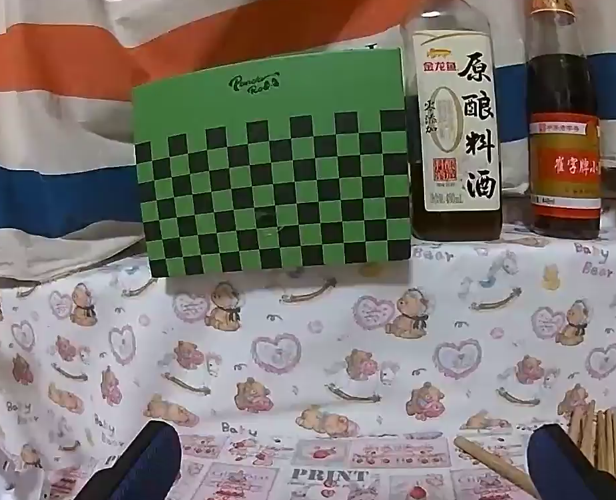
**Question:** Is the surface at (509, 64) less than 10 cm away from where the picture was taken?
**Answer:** no

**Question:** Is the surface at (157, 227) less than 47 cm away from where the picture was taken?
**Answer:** yes

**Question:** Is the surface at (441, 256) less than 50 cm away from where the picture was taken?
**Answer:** yes

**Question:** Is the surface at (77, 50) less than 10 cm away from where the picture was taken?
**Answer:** no

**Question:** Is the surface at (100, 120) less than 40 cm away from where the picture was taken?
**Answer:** yes

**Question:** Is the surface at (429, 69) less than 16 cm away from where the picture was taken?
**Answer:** no

